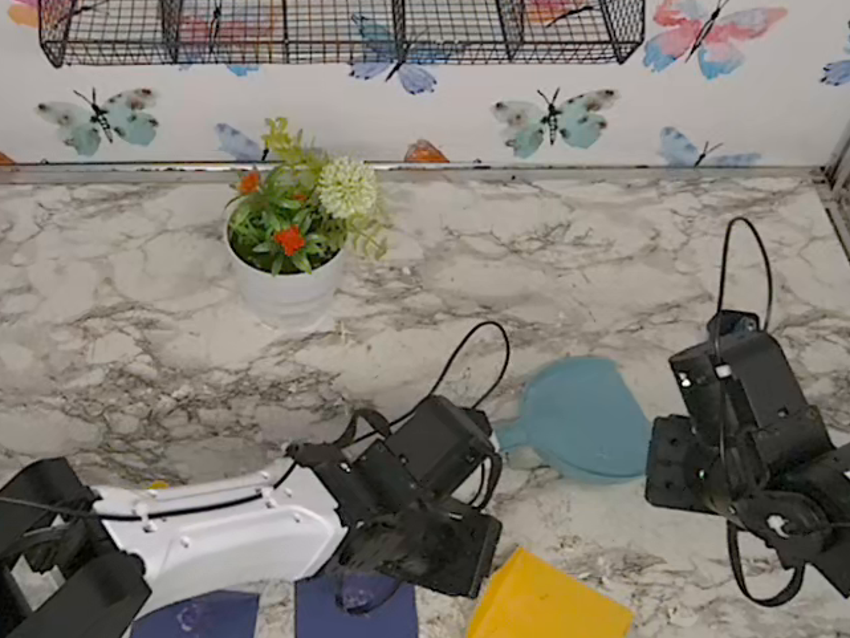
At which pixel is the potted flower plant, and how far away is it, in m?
(292, 220), 0.973 m
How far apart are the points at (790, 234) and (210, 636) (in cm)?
80.9
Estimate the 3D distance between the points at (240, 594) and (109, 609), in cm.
46.3
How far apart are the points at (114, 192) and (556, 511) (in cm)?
63.8
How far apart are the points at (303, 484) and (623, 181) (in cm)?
75.2
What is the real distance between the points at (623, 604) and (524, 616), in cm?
9.1
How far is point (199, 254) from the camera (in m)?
1.163
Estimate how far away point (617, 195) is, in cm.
122.7
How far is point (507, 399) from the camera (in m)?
1.034
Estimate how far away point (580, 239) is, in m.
1.177
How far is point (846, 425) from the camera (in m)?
1.018
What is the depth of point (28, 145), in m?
1.250
